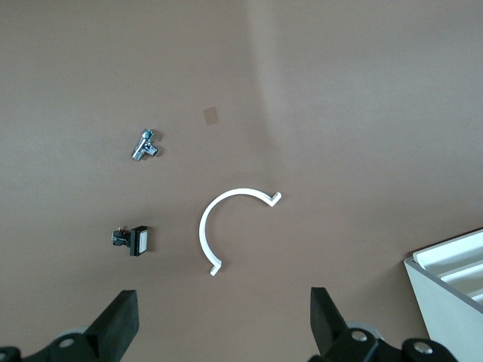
Question: how far is the white curved strip located at (257, 194) away from the gripper tips
Answer: About 38.3 cm

